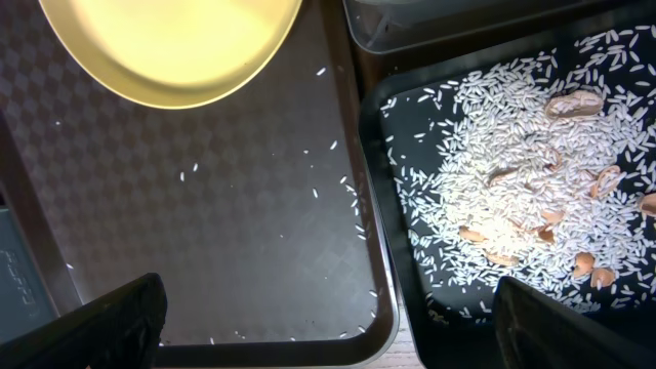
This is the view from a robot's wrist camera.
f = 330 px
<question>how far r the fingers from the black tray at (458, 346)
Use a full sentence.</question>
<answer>The Euclidean distance from the gripper fingertips to the black tray at (458, 346) is 17.7 cm.</answer>
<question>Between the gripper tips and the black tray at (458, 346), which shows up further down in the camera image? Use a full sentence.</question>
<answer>The black tray at (458, 346) is further down in the camera image.</answer>
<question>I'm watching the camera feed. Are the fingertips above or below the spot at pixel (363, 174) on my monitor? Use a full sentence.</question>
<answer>In the shot, the fingertips are below the spot at pixel (363, 174).</answer>
